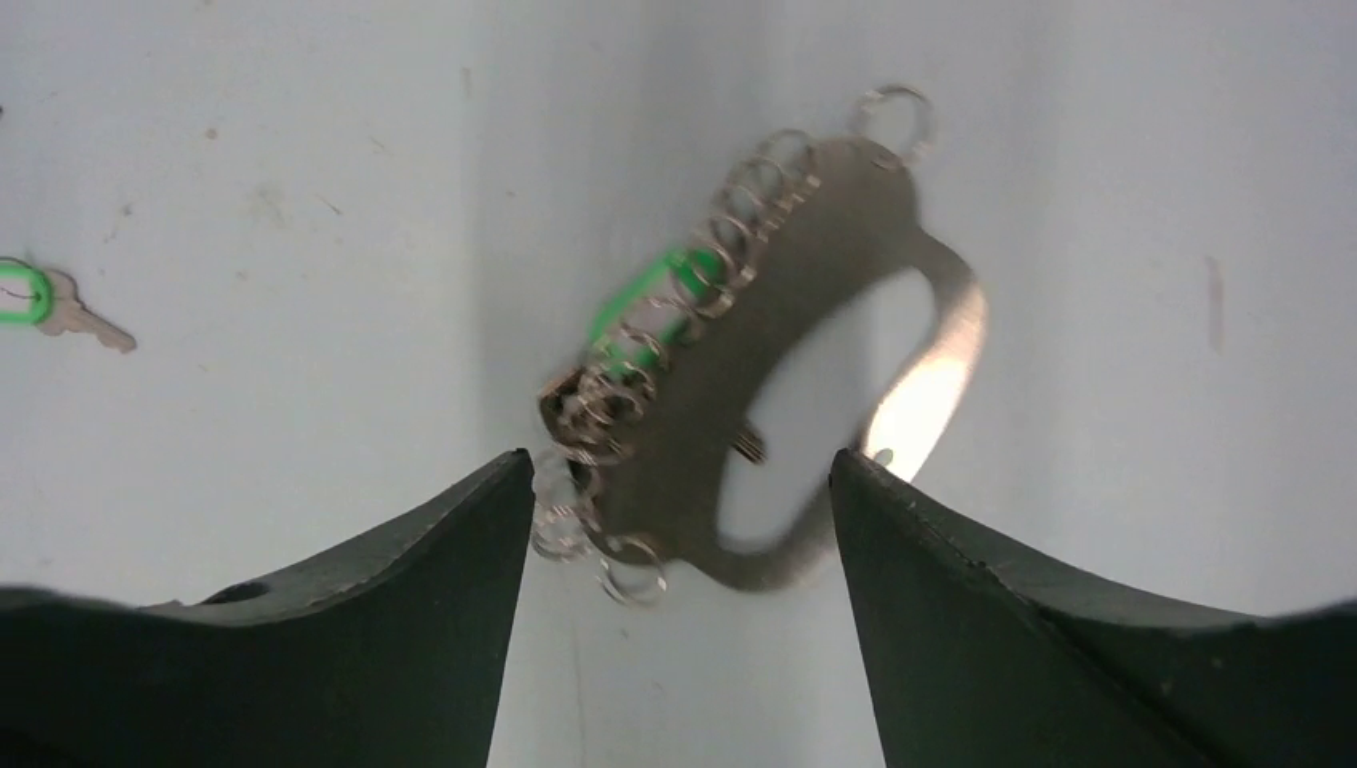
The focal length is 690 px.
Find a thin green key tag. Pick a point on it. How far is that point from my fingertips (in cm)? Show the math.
Where the fingertips would meet: at (681, 465), depth ≈ 14.9 cm
Thin green key tag: at (26, 287), depth ≈ 27.0 cm
Forward = object depth - fingertip depth = 27.0 - 14.9 = 12.1 cm
Right of the fingertips ≈ -26.0 cm
Down from the fingertips ≈ -5.6 cm
Distance = √(forward² + right² + down²) = √(12.1² + (-26.0)² + (-5.6)²) = 29.2 cm
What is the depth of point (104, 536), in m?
0.268
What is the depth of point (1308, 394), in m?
0.188
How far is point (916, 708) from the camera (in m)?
0.096
